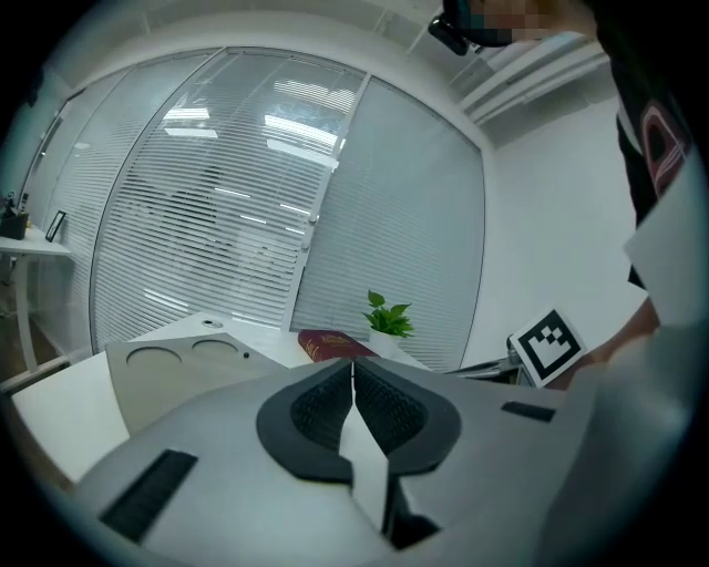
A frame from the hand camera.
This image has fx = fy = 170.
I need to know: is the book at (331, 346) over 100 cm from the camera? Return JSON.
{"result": false}

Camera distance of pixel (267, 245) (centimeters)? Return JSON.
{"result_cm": 57.4}

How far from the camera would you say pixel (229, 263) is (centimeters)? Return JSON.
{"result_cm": 53.0}

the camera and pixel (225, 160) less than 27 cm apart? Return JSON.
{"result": false}

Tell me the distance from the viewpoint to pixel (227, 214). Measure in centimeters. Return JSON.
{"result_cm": 52.1}

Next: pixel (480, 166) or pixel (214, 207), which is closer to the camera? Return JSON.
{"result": "pixel (214, 207)"}

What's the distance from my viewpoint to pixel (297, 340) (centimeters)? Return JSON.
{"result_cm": 53.0}

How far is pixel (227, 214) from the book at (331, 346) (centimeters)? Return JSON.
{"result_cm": 60.1}

